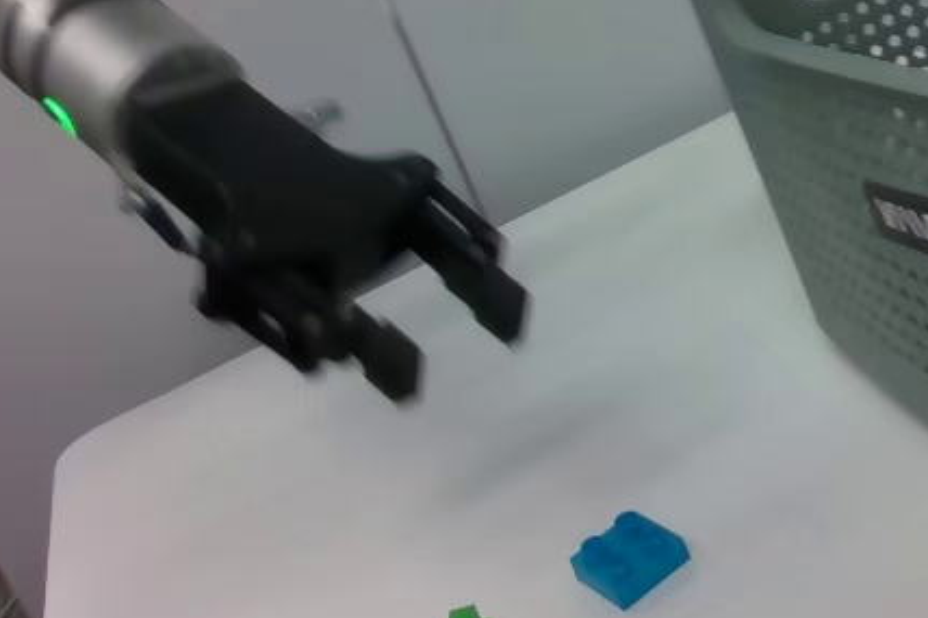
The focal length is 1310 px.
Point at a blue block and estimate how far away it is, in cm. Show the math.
Position in the image: (627, 560)
Endpoints: (592, 586), (665, 528)
Size in pixels = √((665 − 592)² + (586 − 528)²) = 93 px
Physical size ≈ 3.3 cm
Distance = focal length × physical size ÷ size in pixels = 1310 × 3.3 ÷ 93 = 46.5 cm
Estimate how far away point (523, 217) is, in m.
0.874
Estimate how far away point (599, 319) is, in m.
0.688
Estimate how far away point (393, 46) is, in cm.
87.4
